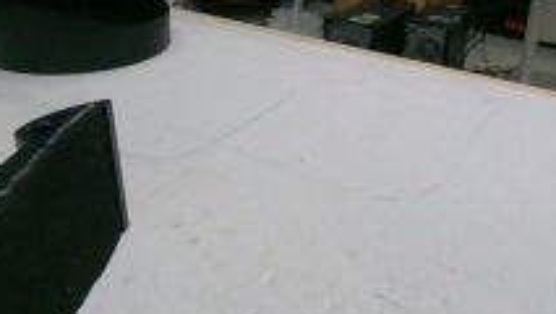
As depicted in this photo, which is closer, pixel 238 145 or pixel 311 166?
pixel 311 166

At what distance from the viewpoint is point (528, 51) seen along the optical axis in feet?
5.617

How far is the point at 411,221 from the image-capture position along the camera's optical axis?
0.268 m

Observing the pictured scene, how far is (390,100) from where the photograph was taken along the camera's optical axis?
394mm

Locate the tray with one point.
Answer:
(27, 27)

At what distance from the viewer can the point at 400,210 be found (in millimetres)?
276

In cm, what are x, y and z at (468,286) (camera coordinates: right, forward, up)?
(7.7, 22.9, -5.2)

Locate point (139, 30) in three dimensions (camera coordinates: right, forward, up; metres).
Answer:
(-0.107, 0.449, 0.100)

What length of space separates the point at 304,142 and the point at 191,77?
134 millimetres

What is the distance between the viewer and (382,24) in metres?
1.654

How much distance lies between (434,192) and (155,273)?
0.465 feet

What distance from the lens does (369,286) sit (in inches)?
9.06

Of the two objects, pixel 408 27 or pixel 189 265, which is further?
pixel 408 27

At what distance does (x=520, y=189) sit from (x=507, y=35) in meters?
2.655

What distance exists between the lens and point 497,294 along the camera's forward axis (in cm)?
22.5

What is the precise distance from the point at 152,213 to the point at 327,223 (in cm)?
8.2

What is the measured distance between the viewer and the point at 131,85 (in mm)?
418

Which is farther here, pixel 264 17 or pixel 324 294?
pixel 264 17
